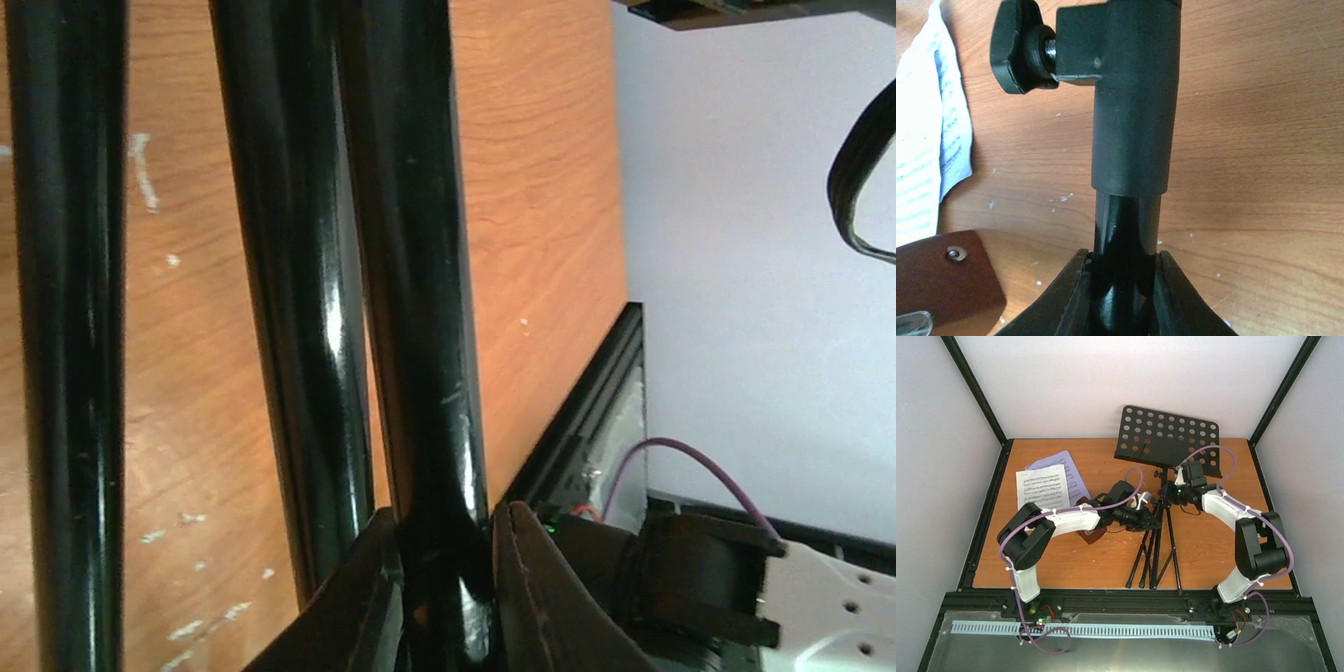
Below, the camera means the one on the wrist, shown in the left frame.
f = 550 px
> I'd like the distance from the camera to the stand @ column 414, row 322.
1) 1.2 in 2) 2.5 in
2
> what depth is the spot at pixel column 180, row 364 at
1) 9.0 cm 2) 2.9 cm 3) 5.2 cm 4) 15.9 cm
4
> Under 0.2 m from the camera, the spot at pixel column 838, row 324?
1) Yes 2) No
2
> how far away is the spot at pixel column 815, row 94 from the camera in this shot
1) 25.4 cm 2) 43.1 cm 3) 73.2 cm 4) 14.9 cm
2
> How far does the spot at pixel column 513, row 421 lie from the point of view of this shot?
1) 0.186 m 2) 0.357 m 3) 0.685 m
2
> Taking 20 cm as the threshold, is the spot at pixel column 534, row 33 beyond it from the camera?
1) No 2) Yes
2
